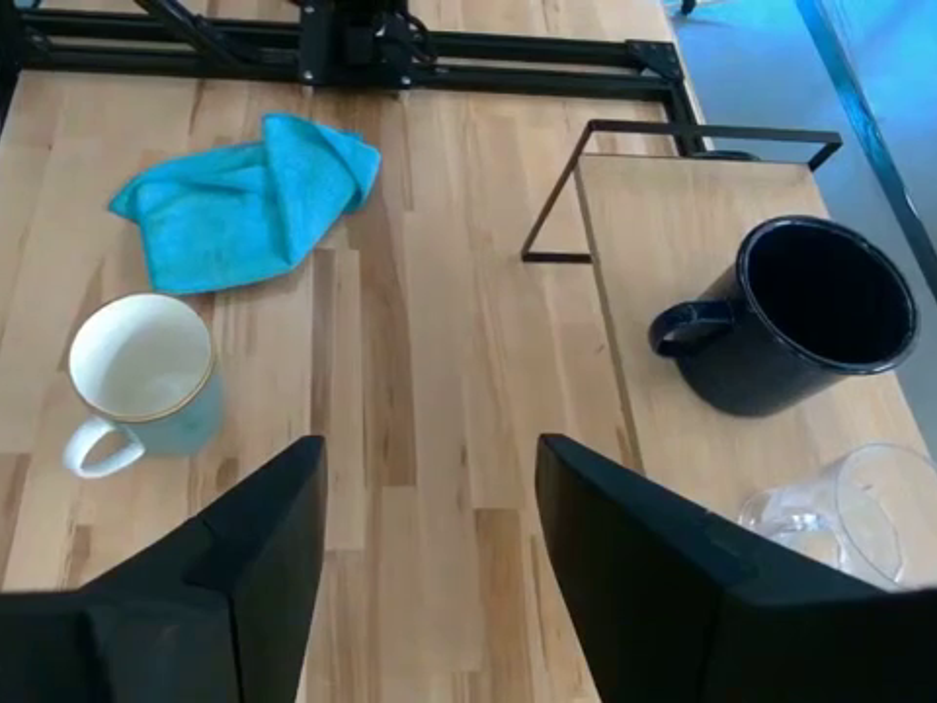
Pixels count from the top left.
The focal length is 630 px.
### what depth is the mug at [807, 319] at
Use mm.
Approx. 397 millimetres.

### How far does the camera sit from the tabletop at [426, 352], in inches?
Approx. 22.8 inches.

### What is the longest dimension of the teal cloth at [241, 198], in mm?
Approx. 249 millimetres.

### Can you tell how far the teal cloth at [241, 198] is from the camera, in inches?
Approx. 23.9 inches.

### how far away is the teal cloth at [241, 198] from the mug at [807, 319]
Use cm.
Approx. 47.3 centimetres.

